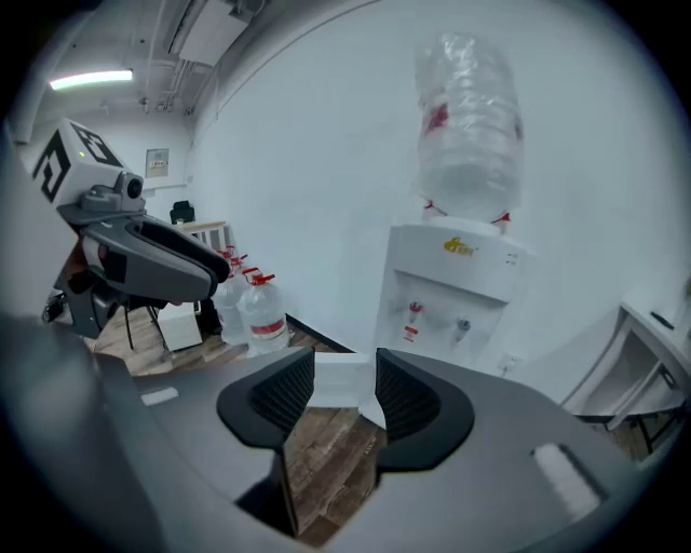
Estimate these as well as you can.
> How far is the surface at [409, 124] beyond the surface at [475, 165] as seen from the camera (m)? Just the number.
0.21
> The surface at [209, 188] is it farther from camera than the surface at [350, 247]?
yep
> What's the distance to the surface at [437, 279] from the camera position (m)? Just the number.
0.29
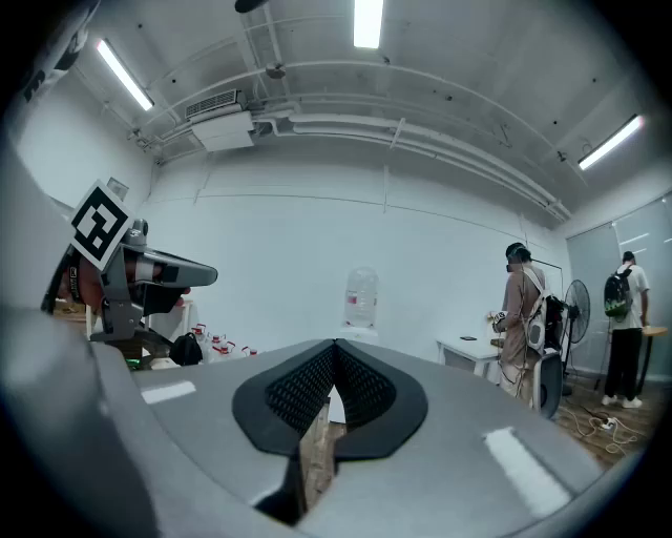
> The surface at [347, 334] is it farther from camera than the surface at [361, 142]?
nope
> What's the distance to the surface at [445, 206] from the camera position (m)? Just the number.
1.64
